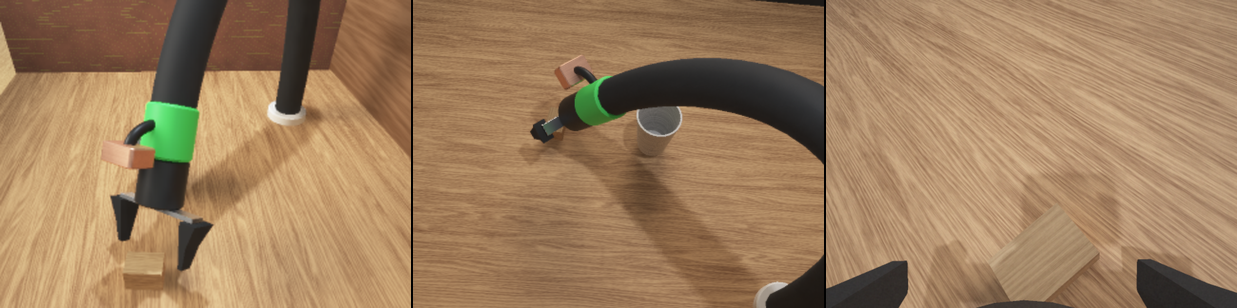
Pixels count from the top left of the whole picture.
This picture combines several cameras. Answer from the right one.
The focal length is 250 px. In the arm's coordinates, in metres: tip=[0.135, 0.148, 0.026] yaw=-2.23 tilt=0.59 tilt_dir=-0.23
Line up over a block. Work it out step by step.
Block: pixel (1043, 258)
Where the gripper would land: (1031, 276)
Error right in the picture: about 0.007 m
Error up in the picture: about 0.008 m
Picture right, in the arm's axes = (cos(yaw), sin(yaw)) = (cos(-2.23), sin(-2.23)) = (-0.612, -0.790)
Picture up, in the arm's axes = (-sin(yaw), cos(yaw)) = (0.790, -0.612)
Move = error right * picture right + error up * picture up = 0.007 * (-0.612, -0.790) + 0.008 * (0.790, -0.612) = (0.002, -0.010) m
New position = tip + move = (0.135, 0.148) + (0.002, -0.010) = (0.137, 0.138) m
Distance to move = sqrt(0.002^2 + (-0.010)^2) = 0.010 m
Lined up before moving (within 0.02 m)? 0.010 < 0.02, so yes
